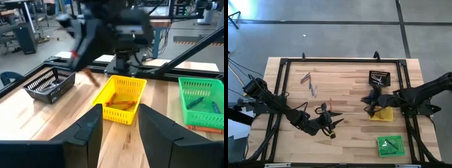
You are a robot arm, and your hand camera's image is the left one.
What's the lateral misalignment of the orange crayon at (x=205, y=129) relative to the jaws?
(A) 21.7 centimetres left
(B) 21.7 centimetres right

B

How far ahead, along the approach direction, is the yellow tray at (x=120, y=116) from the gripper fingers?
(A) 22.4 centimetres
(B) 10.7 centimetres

A

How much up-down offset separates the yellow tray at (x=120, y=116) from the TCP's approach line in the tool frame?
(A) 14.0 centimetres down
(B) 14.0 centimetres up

A

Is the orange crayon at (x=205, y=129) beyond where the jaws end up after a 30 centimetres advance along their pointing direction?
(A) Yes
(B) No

B

